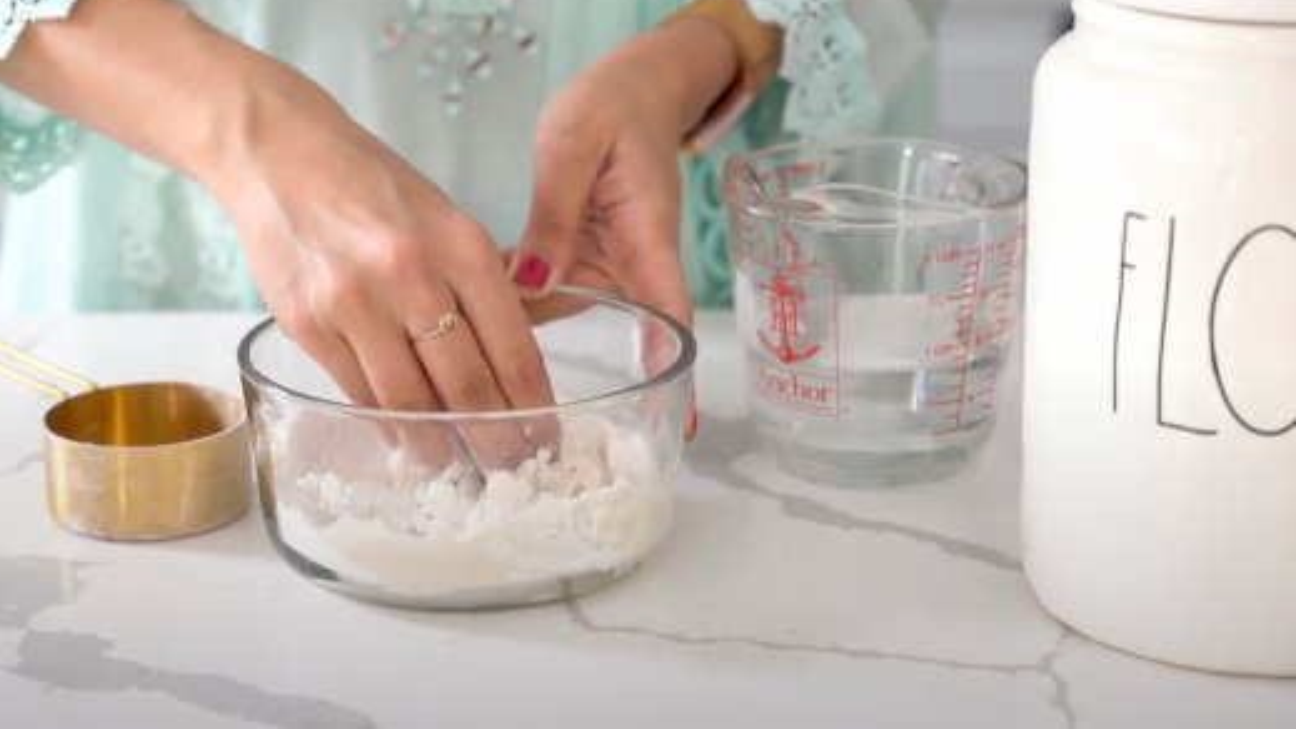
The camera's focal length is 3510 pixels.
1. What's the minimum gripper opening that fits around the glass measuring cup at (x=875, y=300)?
Around 98 millimetres.
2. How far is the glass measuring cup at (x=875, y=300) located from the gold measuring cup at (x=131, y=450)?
Around 258 millimetres.
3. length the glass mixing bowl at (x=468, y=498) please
Around 134 millimetres.
